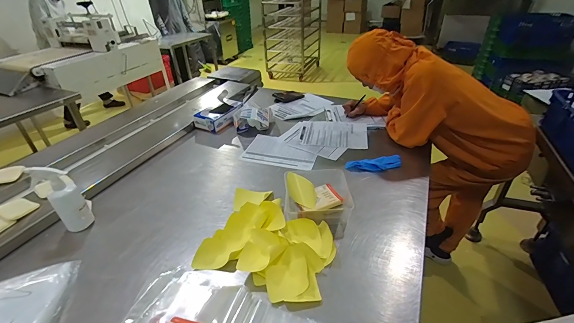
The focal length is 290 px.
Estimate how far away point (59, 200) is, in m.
0.79
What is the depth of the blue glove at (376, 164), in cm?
106.7
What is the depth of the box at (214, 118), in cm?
141.0
